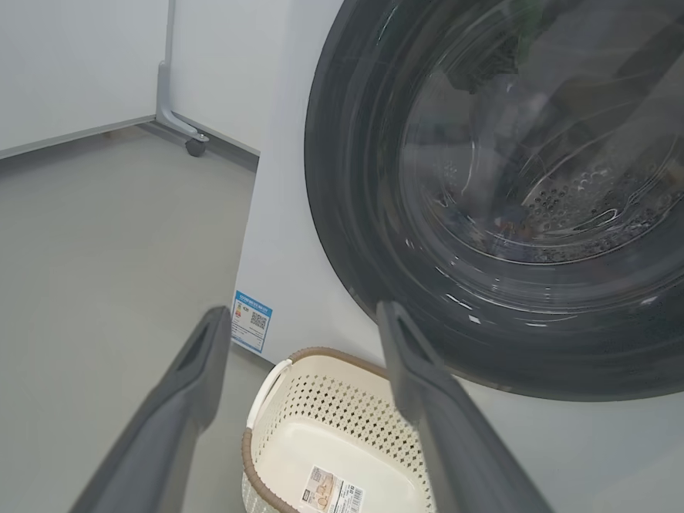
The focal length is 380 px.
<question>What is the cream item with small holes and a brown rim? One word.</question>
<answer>Basket</answer>
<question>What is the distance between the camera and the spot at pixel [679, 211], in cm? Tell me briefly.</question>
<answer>About 37.7 centimeters from the camera.</answer>
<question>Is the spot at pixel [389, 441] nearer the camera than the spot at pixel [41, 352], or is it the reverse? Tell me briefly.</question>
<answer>That would be the spot at pixel [41, 352].</answer>
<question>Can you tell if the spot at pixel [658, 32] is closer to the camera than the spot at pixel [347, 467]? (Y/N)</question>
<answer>Y</answer>
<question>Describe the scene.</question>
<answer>A two-fingered gripper is held in front of a white washing machine with a large, dark round door. A cream perforated basket with a brown rim sits below it, between the gripper's fingers. To the left are a plain grey floor and white panels, one with a caster at its foot.</answer>
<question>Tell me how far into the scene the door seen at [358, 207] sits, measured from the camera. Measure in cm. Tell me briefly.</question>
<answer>Roughly 43.1 centimeters from the viewpoint.</answer>
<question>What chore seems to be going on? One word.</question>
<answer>Laundry</answer>
